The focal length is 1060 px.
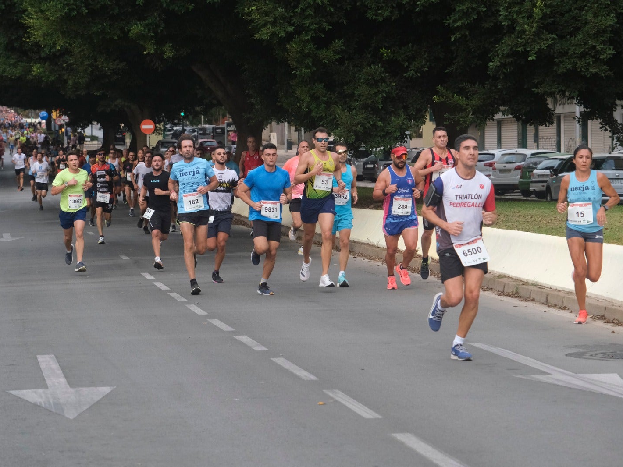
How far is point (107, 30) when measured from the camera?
990 inches

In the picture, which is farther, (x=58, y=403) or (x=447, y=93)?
(x=447, y=93)

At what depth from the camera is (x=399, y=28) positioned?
23.4m

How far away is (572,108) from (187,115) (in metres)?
20.2

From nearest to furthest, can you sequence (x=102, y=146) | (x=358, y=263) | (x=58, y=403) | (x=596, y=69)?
(x=58, y=403)
(x=358, y=263)
(x=596, y=69)
(x=102, y=146)

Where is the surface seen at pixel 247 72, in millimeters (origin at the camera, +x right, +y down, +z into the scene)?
(-1624, -4048, 26624)

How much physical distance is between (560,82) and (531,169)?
11012 millimetres

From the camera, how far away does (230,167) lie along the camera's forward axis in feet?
60.7

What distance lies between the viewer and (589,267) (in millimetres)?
10618

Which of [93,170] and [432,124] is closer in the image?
[93,170]

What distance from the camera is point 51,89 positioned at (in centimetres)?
5772

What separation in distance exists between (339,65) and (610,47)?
579cm

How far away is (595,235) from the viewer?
10.6 m

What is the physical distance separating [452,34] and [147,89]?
24.1 meters

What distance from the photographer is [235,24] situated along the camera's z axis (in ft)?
82.0

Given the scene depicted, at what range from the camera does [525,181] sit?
32.1 metres

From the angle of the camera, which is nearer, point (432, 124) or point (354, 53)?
point (354, 53)

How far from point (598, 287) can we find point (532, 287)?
1056 mm

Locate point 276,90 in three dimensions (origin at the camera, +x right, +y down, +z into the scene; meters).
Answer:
(-0.87, -3.55, 26.27)

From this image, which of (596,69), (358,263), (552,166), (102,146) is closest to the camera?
(358,263)

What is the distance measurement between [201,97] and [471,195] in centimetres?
4461

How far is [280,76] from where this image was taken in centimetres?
2465

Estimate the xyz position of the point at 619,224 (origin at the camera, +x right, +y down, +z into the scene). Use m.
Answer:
(5.15, -0.14, 17.76)
